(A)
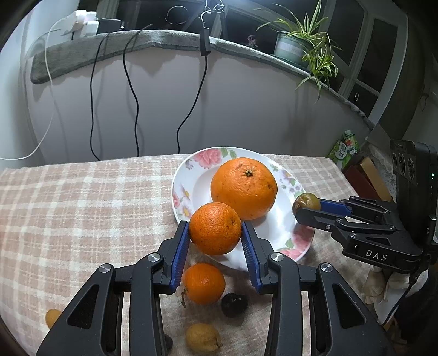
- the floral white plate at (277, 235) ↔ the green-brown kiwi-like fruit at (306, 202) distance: 5 centimeters
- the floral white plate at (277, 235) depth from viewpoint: 18 centimeters
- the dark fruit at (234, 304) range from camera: 11 centimeters
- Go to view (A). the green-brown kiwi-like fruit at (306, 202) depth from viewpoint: 16 centimeters
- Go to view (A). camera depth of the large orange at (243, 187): 16 centimeters
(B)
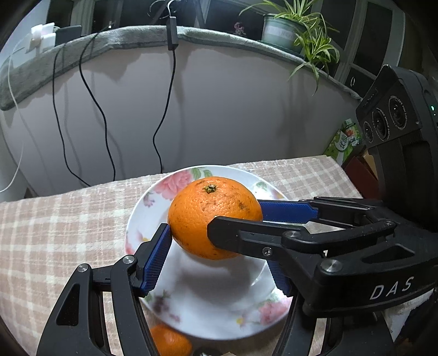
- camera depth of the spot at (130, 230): 13 centimeters
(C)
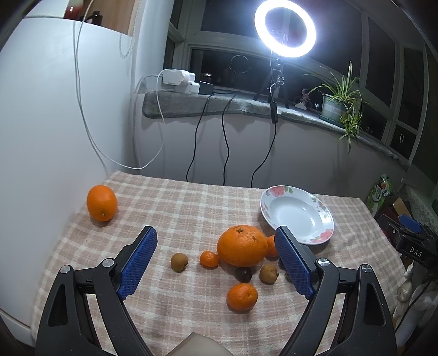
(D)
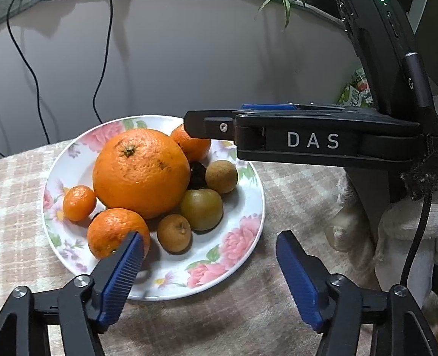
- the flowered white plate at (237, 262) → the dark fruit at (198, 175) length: 8 centimeters
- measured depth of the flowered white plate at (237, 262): 14 centimeters
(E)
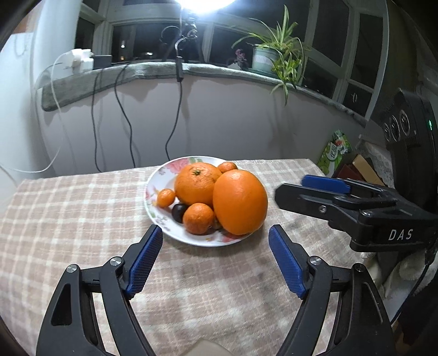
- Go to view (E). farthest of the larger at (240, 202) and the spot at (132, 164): the spot at (132, 164)
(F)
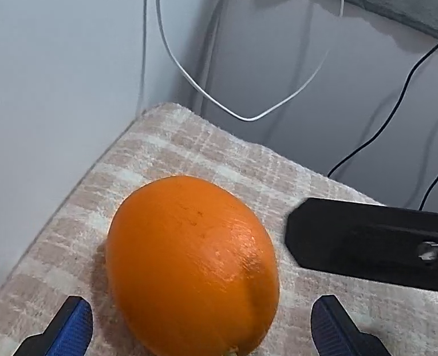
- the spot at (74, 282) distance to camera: 14 centimeters
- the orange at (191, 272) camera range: 10 centimeters
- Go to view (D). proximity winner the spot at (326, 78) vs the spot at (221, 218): the spot at (221, 218)
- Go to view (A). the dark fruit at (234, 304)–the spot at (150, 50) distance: 42 centimeters
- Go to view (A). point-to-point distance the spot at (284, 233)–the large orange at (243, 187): 8 centimeters
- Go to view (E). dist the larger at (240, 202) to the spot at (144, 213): 15 centimeters
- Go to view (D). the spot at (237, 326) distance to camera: 14 centimeters
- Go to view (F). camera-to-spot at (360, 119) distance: 41 centimeters
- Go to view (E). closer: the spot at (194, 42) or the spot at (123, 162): the spot at (194, 42)
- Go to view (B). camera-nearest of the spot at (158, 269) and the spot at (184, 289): the spot at (158, 269)
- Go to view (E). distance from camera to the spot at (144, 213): 23 centimeters
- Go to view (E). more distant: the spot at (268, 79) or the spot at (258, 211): the spot at (268, 79)
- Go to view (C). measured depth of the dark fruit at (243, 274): 21 centimeters
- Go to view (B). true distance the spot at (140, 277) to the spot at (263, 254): 6 centimeters
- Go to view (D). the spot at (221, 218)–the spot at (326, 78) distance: 64 centimeters
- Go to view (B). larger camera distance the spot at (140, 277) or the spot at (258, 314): the spot at (258, 314)
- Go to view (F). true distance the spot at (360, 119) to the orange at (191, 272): 37 centimeters
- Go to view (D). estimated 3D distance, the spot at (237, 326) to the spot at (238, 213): 9 centimeters
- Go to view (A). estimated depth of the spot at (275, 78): 37 centimeters
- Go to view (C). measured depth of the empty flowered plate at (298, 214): 35 centimeters
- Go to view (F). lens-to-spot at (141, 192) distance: 12 centimeters
